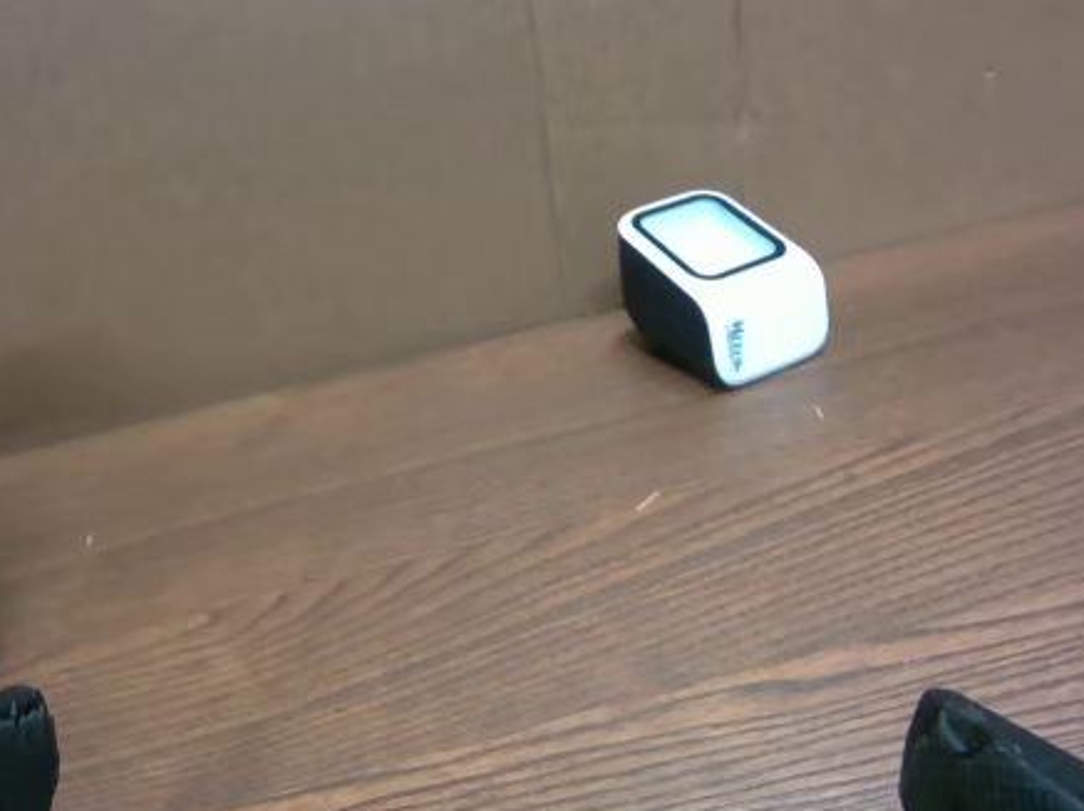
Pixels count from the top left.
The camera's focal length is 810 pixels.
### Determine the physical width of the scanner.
114 mm.

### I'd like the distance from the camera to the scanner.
477 mm.

